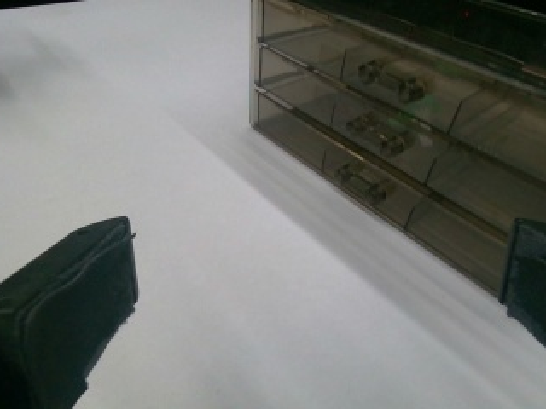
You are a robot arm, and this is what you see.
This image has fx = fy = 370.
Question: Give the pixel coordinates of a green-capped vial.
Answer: I can't spot any green-capped vial.

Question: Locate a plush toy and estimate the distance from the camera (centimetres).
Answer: This photo doesn't show any plush toy.

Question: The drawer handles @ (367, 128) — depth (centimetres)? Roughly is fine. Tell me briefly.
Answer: Depth: 21 cm.

